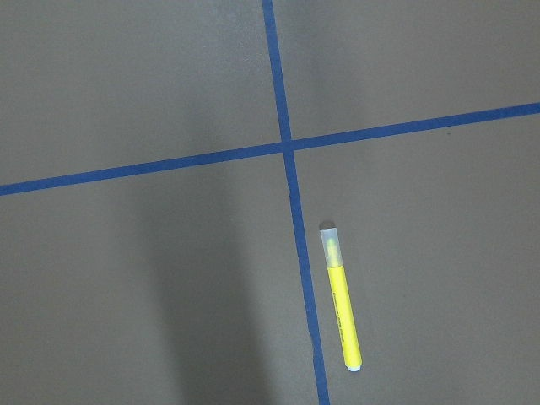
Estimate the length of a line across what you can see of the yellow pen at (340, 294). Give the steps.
True size ≈ 13.4 cm
Opposite edges: (328, 228), (355, 370)
Size in pixels = √((355 - 328)² + (370 - 228)²) = 145 px
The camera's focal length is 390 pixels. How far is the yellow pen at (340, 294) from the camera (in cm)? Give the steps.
Depth = focal length × true size / size in pixels = 390 × 13.4 / 145 = 36.0 cm
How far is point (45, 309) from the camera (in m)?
0.39
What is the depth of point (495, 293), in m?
0.37
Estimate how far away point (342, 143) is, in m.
0.37
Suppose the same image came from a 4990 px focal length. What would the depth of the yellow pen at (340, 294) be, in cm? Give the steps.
Depth = focal length × true size / size in pixels = 4990 × 13.4 / 145 = 461.1 cm
